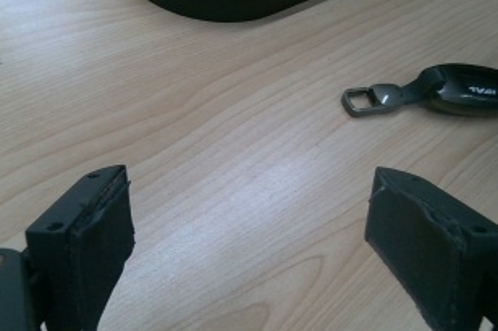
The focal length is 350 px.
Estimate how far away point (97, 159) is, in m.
0.190
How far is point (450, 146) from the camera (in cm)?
23.5
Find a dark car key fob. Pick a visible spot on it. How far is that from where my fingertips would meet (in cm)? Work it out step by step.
Where the fingertips would meet: pixel (243, 178), depth ~ 10.8 cm
Dark car key fob: pixel (471, 91), depth ~ 23.6 cm
Forward = object depth - fingertip depth = 23.6 - 10.8 = 12.8 cm
Right of the fingertips ~ 16.0 cm
Down from the fingertips ~ -6.5 cm
Total distance = sqrt(forward**2 + right**2 + down**2) = sqrt(12.8**2 + 16.0**2 + (-6.5)**2) = 21.5 cm
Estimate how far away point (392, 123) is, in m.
0.237
